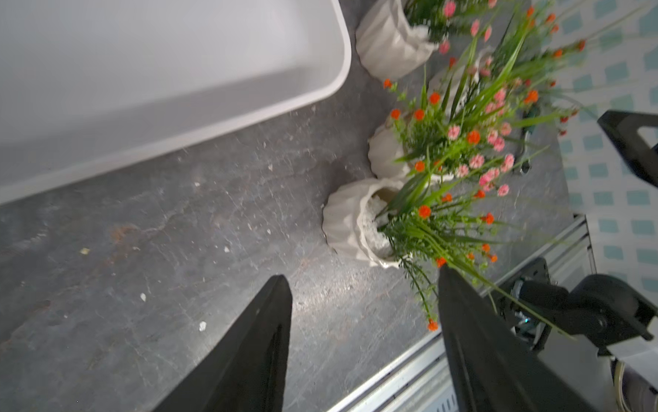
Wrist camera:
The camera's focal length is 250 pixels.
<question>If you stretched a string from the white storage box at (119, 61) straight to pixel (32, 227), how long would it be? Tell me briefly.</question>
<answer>Around 0.145 metres, point to point.</answer>
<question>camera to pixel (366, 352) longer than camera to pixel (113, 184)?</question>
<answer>Yes</answer>
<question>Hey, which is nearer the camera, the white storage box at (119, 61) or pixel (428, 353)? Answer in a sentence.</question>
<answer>That would be the white storage box at (119, 61).</answer>
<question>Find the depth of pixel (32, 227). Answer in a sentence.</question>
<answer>It's roughly 0.180 metres from the lens.</answer>
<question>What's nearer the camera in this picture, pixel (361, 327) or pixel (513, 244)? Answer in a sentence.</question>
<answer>It's pixel (361, 327).</answer>
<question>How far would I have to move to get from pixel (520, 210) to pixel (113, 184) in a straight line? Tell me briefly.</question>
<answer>Around 0.659 metres, point to point.</answer>
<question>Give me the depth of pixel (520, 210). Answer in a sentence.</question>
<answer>Its depth is about 0.523 metres.</answer>
